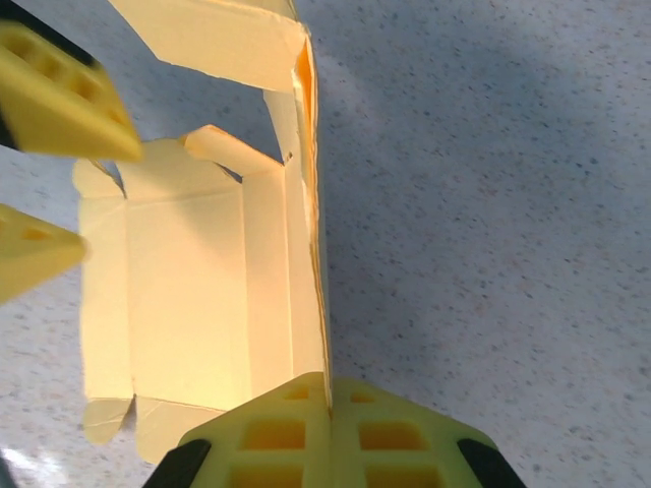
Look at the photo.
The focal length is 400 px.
The distance of the spot at 131,52 from the paper box at 184,295 is about 22cm.
The estimated depth of the paper box at 184,295 from the camera is 25cm.
Seen from the camera, the spot at 131,52 lies further off than the spot at 22,23 by about 18cm.
Looking through the camera, the spot at 233,151 is about 22cm away.
distance from the spot at 332,344 to the spot at 500,338 is roughly 11cm
From the viewpoint of this photo, the spot at 92,164 is 26cm away.
The camera is separated from the spot at 332,344 by 26cm.
The direct distance between the spot at 22,23 and the spot at 92,164 works out to 13cm.
